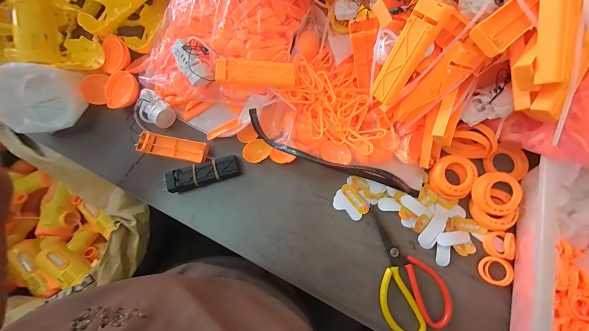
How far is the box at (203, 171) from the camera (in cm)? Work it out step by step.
Edges: (166, 185), (239, 165)
Physical span ≈ 11.9 cm
Span in pixels = √((239 − 166)² + (185 − 165)²) = 76 px
Focal length ≈ 250 px
Depth = focal length × physical span ÷ span in pixels = 250 × 11.9 ÷ 76 = 39.1 cm
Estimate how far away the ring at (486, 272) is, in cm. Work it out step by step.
Edges: (478, 271), (513, 271)
Physical span ≈ 4.9 cm
Span in pixels = 513 − 478 = 35 px
Depth = focal length × physical span ÷ span in pixels = 250 × 4.9 ÷ 35 = 35.0 cm
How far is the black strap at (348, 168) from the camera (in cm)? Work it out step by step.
Edges: (250, 117), (416, 197)
Physical span ≈ 26.8 cm
Span in pixels = √((416 − 250)² + (197 − 117)²) = 184 px
Depth = focal length × physical span ÷ span in pixels = 250 × 26.8 ÷ 184 = 36.4 cm
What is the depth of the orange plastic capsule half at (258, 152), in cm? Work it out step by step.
Edges: (242, 150), (270, 150)
Physical span ≈ 4.5 cm
Span in pixels = 270 − 242 = 28 px
Depth = focal length × physical span ÷ span in pixels = 250 × 4.5 ÷ 28 = 40.2 cm
